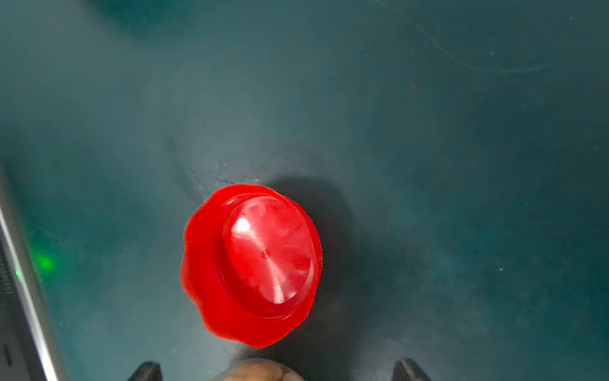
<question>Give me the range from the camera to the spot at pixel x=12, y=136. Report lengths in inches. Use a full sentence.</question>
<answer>The distance between the camera and the spot at pixel x=12, y=136 comes out to 10.8 in.</answer>
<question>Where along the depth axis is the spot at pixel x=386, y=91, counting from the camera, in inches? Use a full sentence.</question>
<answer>The estimated depth of the spot at pixel x=386, y=91 from the camera is 7.4 in.</answer>
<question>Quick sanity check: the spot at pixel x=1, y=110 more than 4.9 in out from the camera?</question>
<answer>Yes</answer>
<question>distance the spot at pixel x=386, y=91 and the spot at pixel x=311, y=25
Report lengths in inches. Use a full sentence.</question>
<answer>The segment joining the spot at pixel x=386, y=91 and the spot at pixel x=311, y=25 has a length of 2.1 in.</answer>
